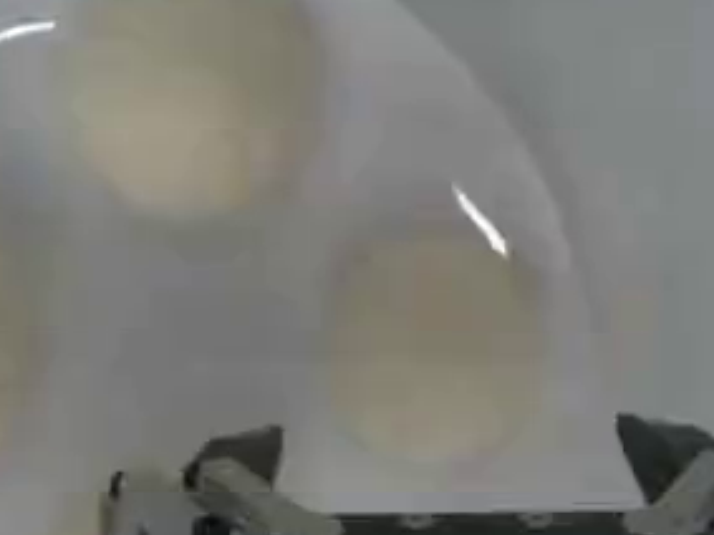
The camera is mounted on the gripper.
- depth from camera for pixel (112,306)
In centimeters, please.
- Depth: 26.8 centimeters.
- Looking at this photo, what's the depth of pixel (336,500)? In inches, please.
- About 11.4 inches.
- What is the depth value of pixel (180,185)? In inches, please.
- Its depth is about 10.9 inches.
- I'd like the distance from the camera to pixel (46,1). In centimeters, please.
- About 25.8 centimeters.
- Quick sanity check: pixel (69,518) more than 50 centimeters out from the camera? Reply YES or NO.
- NO
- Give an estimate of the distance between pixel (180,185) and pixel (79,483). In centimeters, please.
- Roughly 9.9 centimeters in a straight line.
